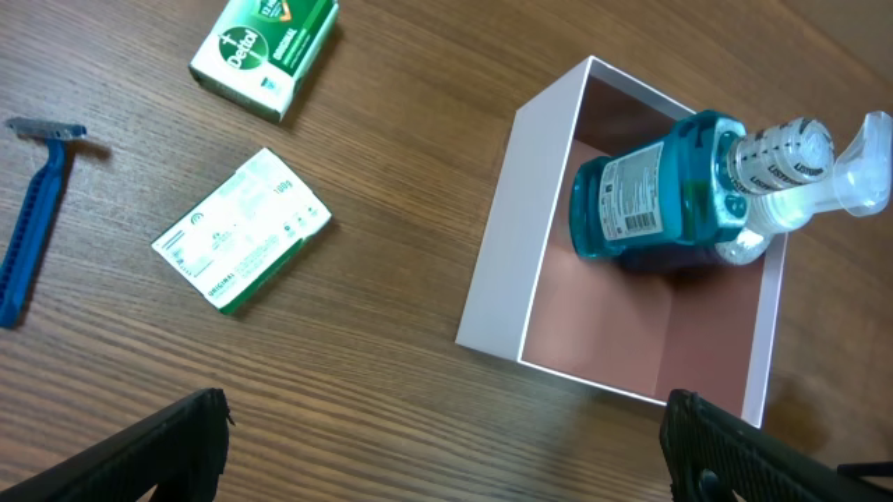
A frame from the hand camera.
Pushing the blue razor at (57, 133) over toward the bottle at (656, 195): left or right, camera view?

right

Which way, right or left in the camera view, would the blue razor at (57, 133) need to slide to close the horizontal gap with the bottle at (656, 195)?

right

